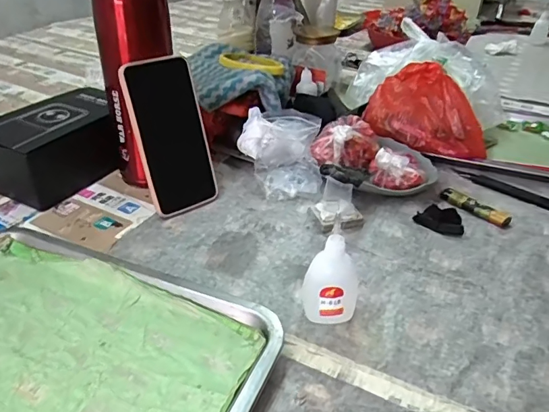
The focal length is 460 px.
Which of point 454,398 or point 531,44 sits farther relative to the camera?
point 531,44

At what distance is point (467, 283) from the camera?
0.432m

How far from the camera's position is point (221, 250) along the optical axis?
465mm

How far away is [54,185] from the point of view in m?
0.521

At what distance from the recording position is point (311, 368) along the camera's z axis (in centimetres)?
35.3

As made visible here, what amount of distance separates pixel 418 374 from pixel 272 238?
196 millimetres

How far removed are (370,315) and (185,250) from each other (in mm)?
191

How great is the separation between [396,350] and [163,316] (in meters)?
0.192

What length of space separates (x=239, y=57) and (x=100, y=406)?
0.527 meters

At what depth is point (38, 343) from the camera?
1.184 feet

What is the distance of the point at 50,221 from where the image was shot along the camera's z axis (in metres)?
0.500

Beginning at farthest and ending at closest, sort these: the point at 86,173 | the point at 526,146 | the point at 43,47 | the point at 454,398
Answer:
the point at 43,47 → the point at 526,146 → the point at 86,173 → the point at 454,398

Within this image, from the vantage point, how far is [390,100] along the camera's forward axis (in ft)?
2.019

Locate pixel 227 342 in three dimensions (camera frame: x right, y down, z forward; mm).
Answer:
(-37, 108, 367)

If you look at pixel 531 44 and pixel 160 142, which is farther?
pixel 531 44

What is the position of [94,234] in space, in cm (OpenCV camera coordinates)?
(-18.8, 3.0, 48.2)

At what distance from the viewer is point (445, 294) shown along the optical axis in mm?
422

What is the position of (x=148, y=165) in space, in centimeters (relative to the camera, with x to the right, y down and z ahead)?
(-13.3, -4.3, 49.1)

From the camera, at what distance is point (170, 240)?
476mm

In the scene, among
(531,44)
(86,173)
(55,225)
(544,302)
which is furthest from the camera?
(531,44)

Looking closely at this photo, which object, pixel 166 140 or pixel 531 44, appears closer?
pixel 166 140

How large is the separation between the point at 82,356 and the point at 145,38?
12.59 inches

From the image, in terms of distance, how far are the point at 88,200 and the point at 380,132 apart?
14.81 inches
